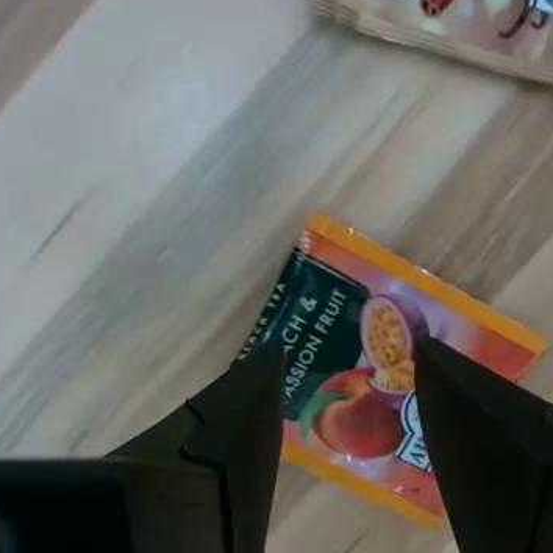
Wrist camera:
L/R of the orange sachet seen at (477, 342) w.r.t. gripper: Right
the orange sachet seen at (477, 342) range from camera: 0.144 m
